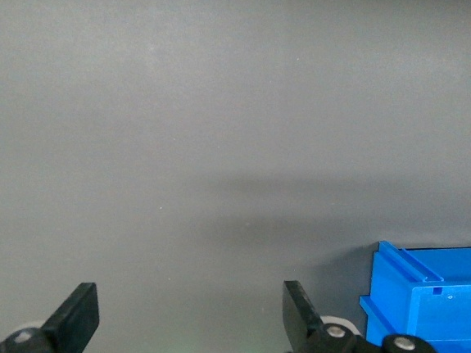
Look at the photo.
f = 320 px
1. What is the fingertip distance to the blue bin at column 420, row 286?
43.1 centimeters
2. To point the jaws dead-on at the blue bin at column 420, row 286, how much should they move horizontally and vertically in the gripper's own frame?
right 31.0 centimeters; down 11.1 centimeters
